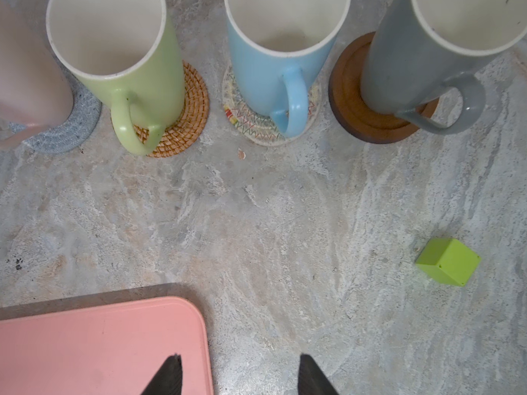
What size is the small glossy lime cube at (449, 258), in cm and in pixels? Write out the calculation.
Real size ≈ 4.0 cm
Edges: (435, 280), (460, 242)
Apparent size = √((460 − 435)² + (280 − 242)²) = 45 px
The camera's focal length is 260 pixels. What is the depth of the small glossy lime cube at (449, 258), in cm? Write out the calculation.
Distance = focal length × real size ÷ apparent size = 260 × 4.0 ÷ 45 = 23.1 cm
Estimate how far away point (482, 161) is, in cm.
26.5
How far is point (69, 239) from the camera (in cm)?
27.5
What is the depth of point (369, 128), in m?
0.259
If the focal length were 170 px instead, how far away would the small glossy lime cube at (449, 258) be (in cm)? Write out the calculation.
Distance = focal length × real size ÷ apparent size = 170 × 4.0 ÷ 45 = 15.1 cm
